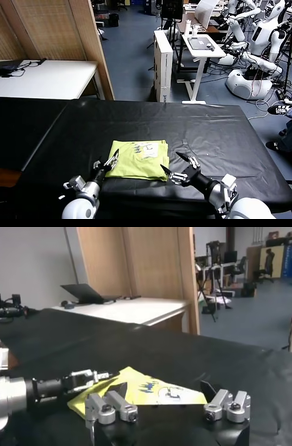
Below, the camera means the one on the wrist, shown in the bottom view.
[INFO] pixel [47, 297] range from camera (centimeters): 359
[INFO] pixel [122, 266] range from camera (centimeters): 236
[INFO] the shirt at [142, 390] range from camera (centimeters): 41
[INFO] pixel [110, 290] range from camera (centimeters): 234
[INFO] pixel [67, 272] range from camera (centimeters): 371
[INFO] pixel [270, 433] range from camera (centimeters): 31
